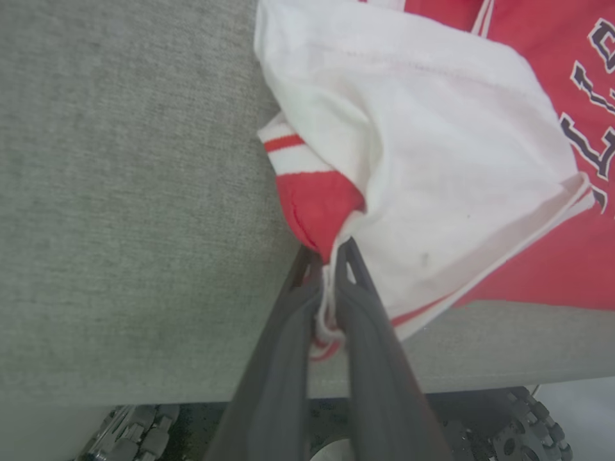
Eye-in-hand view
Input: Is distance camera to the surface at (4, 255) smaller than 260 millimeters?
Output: yes
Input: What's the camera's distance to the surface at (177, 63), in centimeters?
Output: about 10.8 centimeters
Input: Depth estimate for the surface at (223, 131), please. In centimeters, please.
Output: about 11.6 centimeters
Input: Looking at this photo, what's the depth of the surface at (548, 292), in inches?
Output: about 6.4 inches
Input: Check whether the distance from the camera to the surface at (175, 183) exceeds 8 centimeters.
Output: yes
